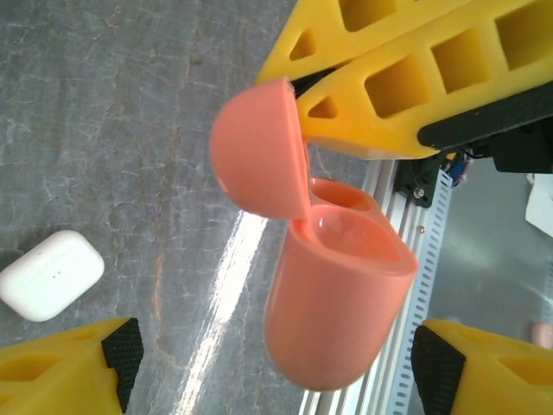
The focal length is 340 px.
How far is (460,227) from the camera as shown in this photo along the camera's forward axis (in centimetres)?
51.6

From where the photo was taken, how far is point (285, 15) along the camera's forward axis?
36.6 cm

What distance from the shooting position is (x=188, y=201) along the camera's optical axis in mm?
298

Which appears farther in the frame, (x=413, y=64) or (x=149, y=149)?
(x=149, y=149)

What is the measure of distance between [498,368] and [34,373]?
0.092m

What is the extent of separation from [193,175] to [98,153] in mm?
77

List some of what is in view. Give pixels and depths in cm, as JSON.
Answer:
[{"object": "aluminium rail", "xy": [412, 226], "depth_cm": 45.3}]

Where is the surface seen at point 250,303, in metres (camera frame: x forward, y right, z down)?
(0.323, -0.021, 0.090)

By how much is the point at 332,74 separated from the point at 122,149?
0.794 ft

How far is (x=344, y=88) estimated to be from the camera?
0.232ft

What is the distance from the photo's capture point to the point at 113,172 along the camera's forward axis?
0.878 feet

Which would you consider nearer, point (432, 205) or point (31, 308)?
point (31, 308)

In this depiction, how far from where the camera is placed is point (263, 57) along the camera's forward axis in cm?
34.8

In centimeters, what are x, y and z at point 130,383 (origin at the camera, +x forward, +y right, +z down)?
(9.1, -3.8, 4.7)

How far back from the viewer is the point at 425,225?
0.469 m

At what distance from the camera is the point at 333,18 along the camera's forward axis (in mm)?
68

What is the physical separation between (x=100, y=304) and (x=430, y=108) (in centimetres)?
26.6

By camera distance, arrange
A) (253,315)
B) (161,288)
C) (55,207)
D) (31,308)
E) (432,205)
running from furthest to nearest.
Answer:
(432,205) > (253,315) > (161,288) > (55,207) > (31,308)
